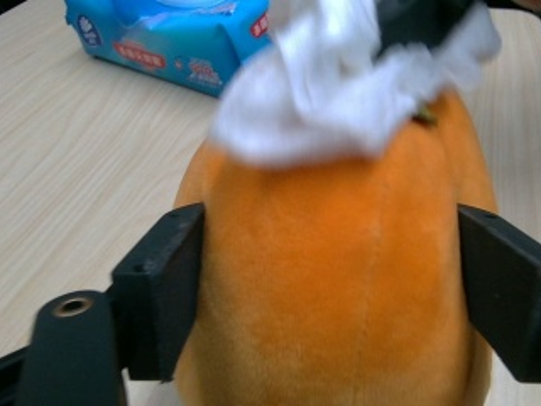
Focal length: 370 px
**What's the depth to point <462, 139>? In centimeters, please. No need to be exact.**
9 centimeters

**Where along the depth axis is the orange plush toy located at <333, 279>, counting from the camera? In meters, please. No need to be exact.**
0.07 meters

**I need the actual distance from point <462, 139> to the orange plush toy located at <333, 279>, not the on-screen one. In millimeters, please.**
53 millimeters

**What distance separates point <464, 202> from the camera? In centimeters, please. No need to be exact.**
9 centimeters

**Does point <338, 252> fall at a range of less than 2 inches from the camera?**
No

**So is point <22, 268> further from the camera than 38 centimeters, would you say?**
No

